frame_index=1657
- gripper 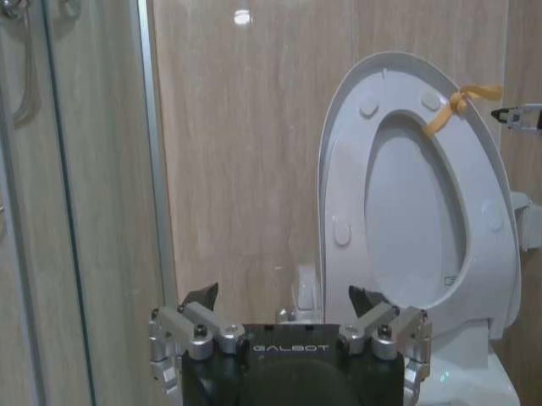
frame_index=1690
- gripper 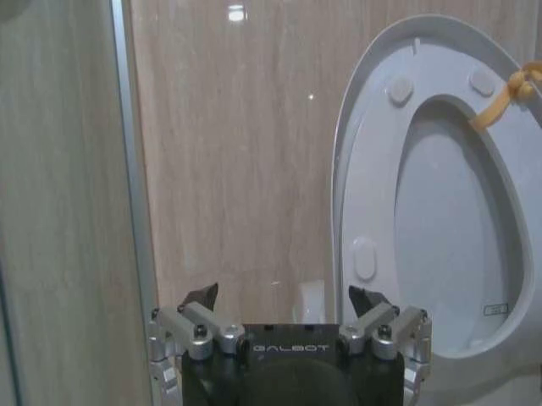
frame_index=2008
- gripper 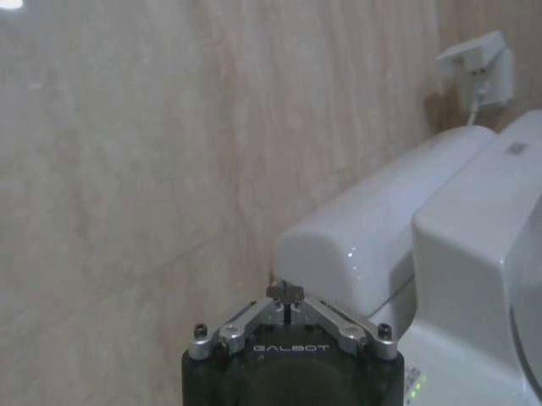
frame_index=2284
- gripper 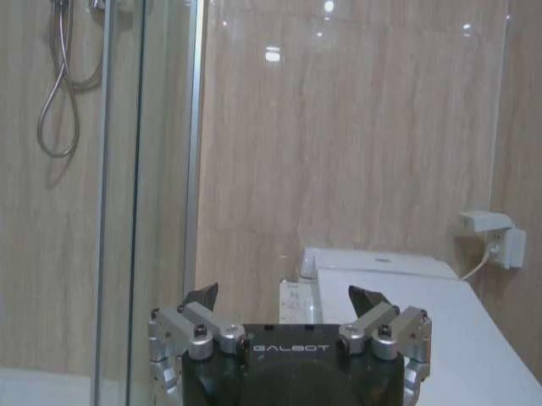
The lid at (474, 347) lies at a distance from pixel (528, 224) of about 53cm.
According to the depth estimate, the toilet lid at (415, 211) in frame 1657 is 59cm from the camera.
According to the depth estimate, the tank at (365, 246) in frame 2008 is 28cm from the camera.
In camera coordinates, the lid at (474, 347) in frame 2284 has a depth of 52cm.
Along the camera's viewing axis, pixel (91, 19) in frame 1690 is 67cm out.
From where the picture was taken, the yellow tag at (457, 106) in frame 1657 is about 54cm away.
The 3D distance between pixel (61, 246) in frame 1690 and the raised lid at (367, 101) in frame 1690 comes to 77cm.
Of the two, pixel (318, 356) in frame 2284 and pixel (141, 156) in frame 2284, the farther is pixel (141, 156) in frame 2284.
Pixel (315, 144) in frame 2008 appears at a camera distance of 47cm.
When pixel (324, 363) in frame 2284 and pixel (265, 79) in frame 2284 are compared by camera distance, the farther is pixel (265, 79) in frame 2284.
